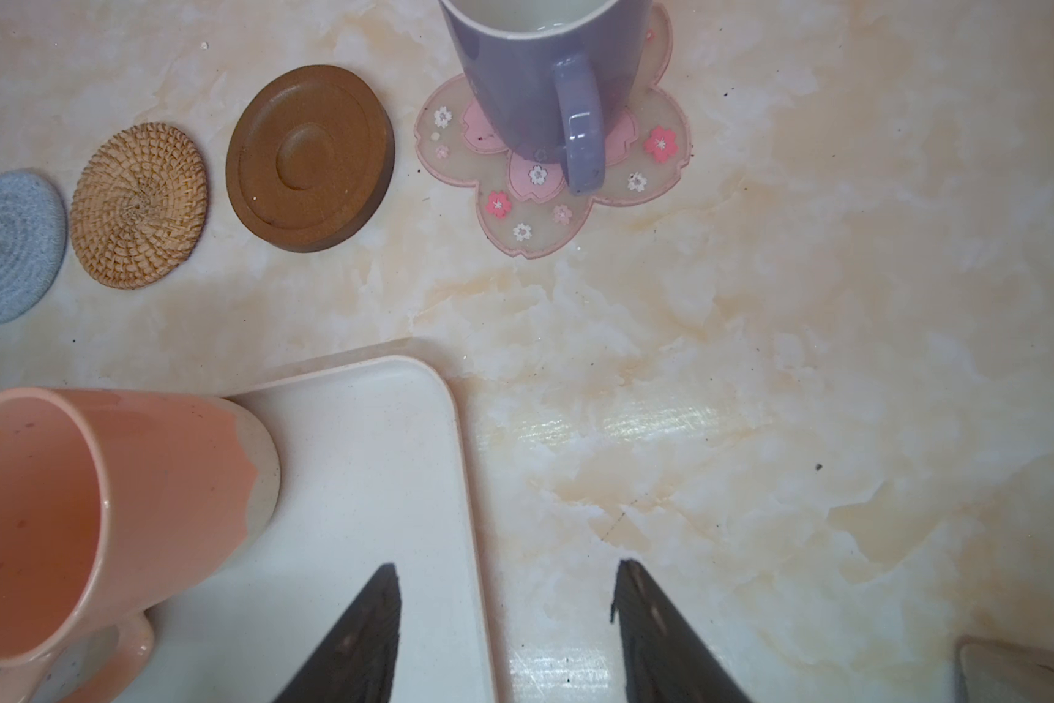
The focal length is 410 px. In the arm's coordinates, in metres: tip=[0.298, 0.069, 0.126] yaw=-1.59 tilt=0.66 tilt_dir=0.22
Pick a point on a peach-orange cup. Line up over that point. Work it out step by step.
Peach-orange cup: pixel (38, 488)
Going straight down, the gripper lands at: (546, 507)
Error right in the picture: about -0.221 m
Error up in the picture: about 0.010 m
Picture right, in the arm's axes = (cos(yaw), sin(yaw)) = (cos(-1.59), sin(-1.59)) = (-0.019, -1.000)
Picture up, in the arm's axes = (-sin(yaw), cos(yaw)) = (1.000, -0.019)
Move = error right * picture right + error up * picture up = -0.221 * (-0.019, -1.000) + 0.010 * (1.000, -0.019) = (0.014, 0.221) m
Goal = tip + move = (0.298, 0.069) + (0.014, 0.221) = (0.312, 0.290) m
Distance to move = sqrt(0.014^2 + 0.221^2) = 0.221 m
Already lined up (within 0.02 m)? 0.221 >= 0.02, so no
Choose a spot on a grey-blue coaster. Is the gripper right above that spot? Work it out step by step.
Grey-blue coaster: pixel (18, 253)
Going straight down, the gripper lands at: (546, 507)
Error right in the picture: about -0.366 m
Error up in the picture: about 0.146 m
Picture right, in the arm's axes = (cos(yaw), sin(yaw)) = (cos(-1.59), sin(-1.59)) = (-0.019, -1.000)
Picture up, in the arm's axes = (-sin(yaw), cos(yaw)) = (1.000, -0.019)
Move = error right * picture right + error up * picture up = -0.366 * (-0.019, -1.000) + 0.146 * (1.000, -0.019) = (0.153, 0.363) m
Goal = tip + move = (0.298, 0.069) + (0.153, 0.363) = (0.451, 0.432) m
Distance to move = sqrt(0.153^2 + 0.363^2) = 0.394 m
Lined up (within 0.02 m)? 0.394 >= 0.02, so no
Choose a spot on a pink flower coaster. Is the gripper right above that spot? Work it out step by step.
Pink flower coaster: pixel (531, 215)
Going straight down, the gripper lands at: (546, 507)
Error right in the picture: about -0.006 m
Error up in the picture: about 0.145 m
Picture right, in the arm's axes = (cos(yaw), sin(yaw)) = (cos(-1.59), sin(-1.59)) = (-0.019, -1.000)
Picture up, in the arm's axes = (-sin(yaw), cos(yaw)) = (1.000, -0.019)
Move = error right * picture right + error up * picture up = -0.006 * (-0.019, -1.000) + 0.145 * (1.000, -0.019) = (0.145, 0.003) m
Goal = tip + move = (0.298, 0.069) + (0.145, 0.003) = (0.443, 0.072) m
Distance to move = sqrt(0.145^2 + 0.003^2) = 0.145 m
Lined up (within 0.02 m)? 0.145 >= 0.02, so no
